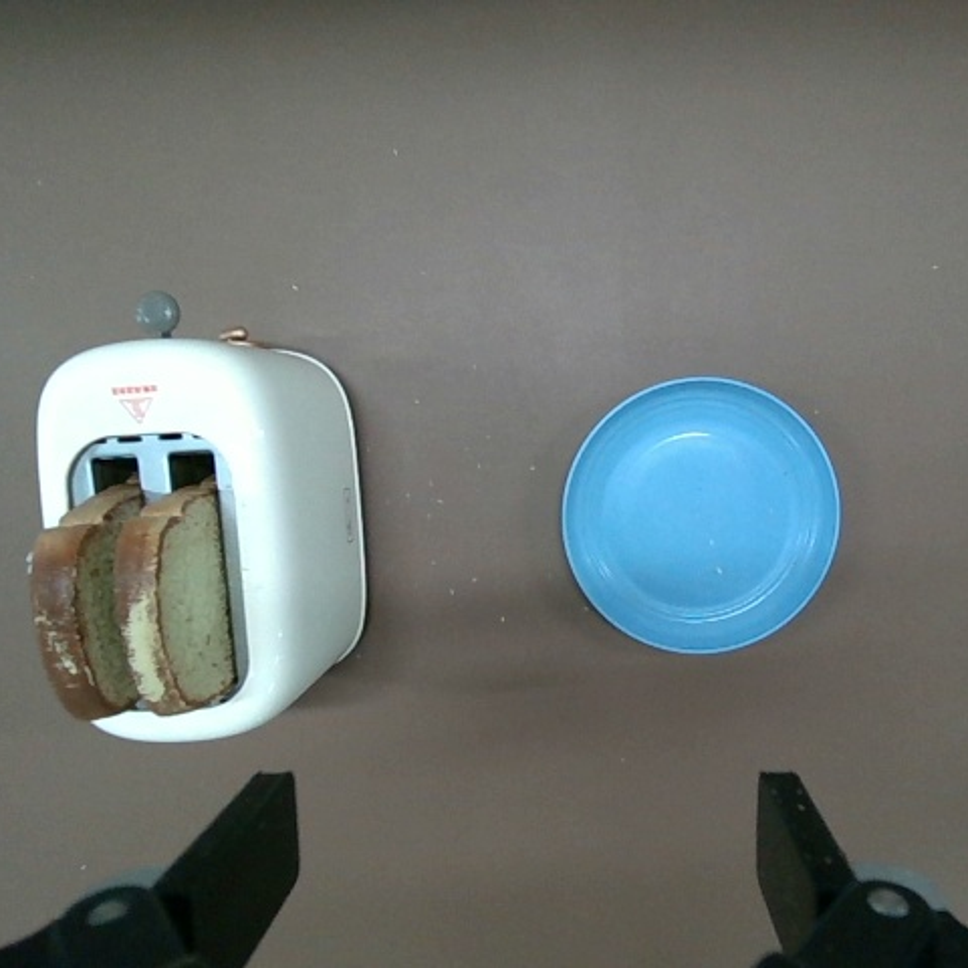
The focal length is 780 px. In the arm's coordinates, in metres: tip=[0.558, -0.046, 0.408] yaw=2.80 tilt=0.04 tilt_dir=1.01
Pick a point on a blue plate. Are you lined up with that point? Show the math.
Blue plate: pixel (700, 495)
Where the gripper would land: (570, 511)
Offset right in the image ~ 0.096 m
Offset up in the image ~ 0.009 m
Image right, in the arm's axes = (cos(yaw), sin(yaw)) = (cos(2.80), sin(2.80)) = (-0.942, 0.335)
Image up, in the arm's axes = (-sin(yaw), cos(yaw)) = (-0.335, -0.942)
Move = offset right * image right + offset up * image up = 0.096 * (-0.942, 0.335) + 0.009 * (-0.335, -0.942) = (-0.093, 0.024) m
New position = tip + move = (0.558, -0.046) + (-0.093, 0.024) = (0.465, -0.022) m
Length of the move = sqrt((-0.093)**2 + 0.024**2) = 0.096 m
Lined up (within 0.02 m)? 0.096 >= 0.02, so no
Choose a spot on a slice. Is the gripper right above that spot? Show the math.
Slice: pixel (73, 559)
Where the gripper would land: (570, 511)
Offset right in the image ~ -0.226 m
Offset up in the image ~ 0.011 m (measured parallel to the ground, though from here the point appears below the landing spot)
Image right, in the arm's axes = (cos(yaw), sin(yaw)) = (cos(2.80), sin(2.80)) = (-0.942, 0.335)
Image up, in the arm's axes = (-sin(yaw), cos(yaw)) = (-0.335, -0.942)
Move = offset right * image right + offset up * image up = -0.226 * (-0.942, 0.335) + 0.011 * (-0.335, -0.942) = (0.209, -0.086) m
New position = tip + move = (0.558, -0.046) + (0.209, -0.086) = (0.767, -0.132) m
Length of the move = sqrt(0.209**2 + (-0.086)**2) = 0.226 m
Lined up (within 0.02 m)? 0.226 >= 0.02, so no
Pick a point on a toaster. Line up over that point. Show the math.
Toaster: pixel (166, 412)
Where the gripper would land: (570, 511)
Offset right in the image ~ -0.210 m
Offset up in the image ~ 0.077 m
Image right, in the arm's axes = (cos(yaw), sin(yaw)) = (cos(2.80), sin(2.80)) = (-0.942, 0.335)
Image up, in the arm's axes = (-sin(yaw), cos(yaw)) = (-0.335, -0.942)
Move = offset right * image right + offset up * image up = -0.210 * (-0.942, 0.335) + 0.077 * (-0.335, -0.942) = (0.172, -0.143) m
New position = tip + move = (0.558, -0.046) + (0.172, -0.143) = (0.730, -0.189) m
Length of the move = sqrt(0.172**2 + (-0.143)**2) = 0.224 m
Lined up already (within 0.02 m)? 0.224 >= 0.02, so no
